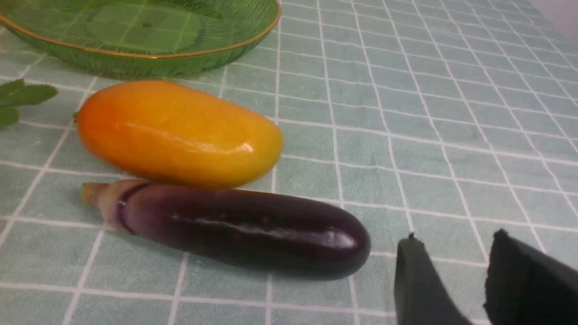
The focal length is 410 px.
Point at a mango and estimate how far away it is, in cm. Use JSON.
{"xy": [173, 134], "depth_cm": 22.7}
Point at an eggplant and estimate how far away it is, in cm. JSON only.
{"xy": [287, 235], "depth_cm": 20.0}
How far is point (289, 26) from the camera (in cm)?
45.7
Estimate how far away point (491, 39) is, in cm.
52.9
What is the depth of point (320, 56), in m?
0.420
